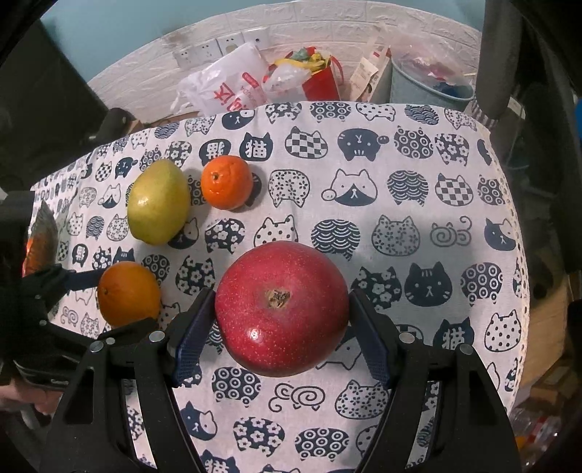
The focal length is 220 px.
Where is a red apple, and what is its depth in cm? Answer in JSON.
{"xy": [282, 309], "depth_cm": 8.6}
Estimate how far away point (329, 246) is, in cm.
18.2
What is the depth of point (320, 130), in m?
0.200
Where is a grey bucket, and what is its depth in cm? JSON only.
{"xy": [422, 87], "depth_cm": 34.3}
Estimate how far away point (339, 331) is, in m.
0.095
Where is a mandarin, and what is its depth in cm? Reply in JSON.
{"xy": [227, 182], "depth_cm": 17.2}
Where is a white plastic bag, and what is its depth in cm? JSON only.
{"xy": [226, 87], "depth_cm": 52.6}
